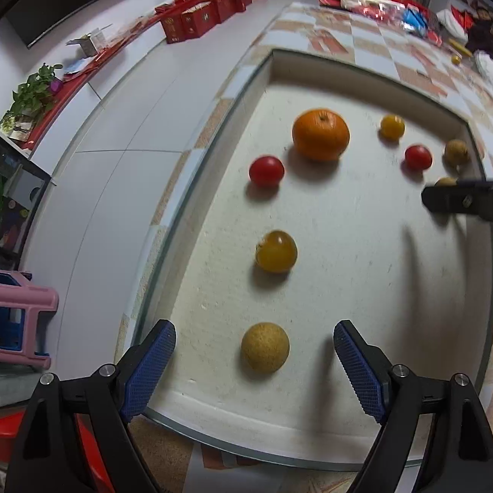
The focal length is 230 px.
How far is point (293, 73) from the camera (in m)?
0.171
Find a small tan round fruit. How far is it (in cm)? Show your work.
Pixel: (266, 344)
Endpoints: (241, 347), (289, 347)
Size in the image = 289 - 241 = 48 px
True size ≈ 2.4 cm
Depth = focal length · true size / size in the image = 230 · 2.4 / 48 = 11.5 cm
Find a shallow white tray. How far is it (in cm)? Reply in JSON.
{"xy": [413, 278], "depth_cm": 12.8}
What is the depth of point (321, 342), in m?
0.123
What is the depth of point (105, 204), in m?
0.824
